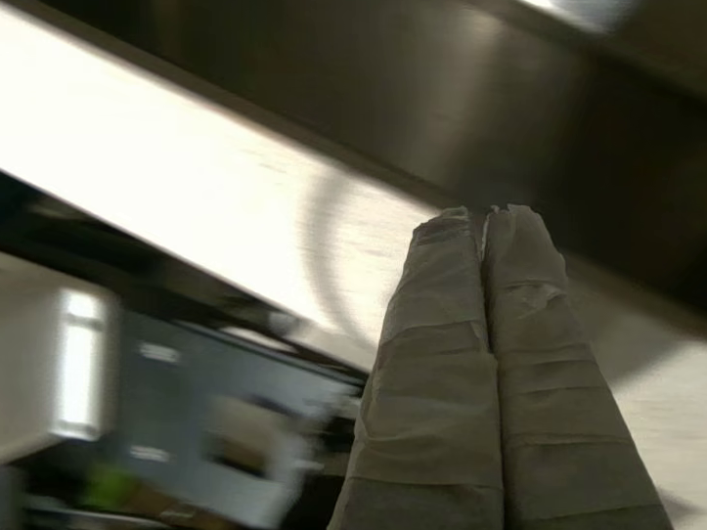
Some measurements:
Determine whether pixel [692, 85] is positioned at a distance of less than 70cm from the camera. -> Yep
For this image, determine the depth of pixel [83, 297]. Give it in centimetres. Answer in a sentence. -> Looking through the camera, pixel [83, 297] is about 44.8cm away.
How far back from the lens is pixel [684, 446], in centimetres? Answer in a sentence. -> The estimated depth of pixel [684, 446] from the camera is 27.9cm.
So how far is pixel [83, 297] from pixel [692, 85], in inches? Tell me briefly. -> Straight-line distance, pixel [83, 297] to pixel [692, 85]: 16.5in.
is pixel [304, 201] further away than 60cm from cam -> Nope
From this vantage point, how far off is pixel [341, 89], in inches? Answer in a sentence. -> Pixel [341, 89] sits 12.1in from the camera.
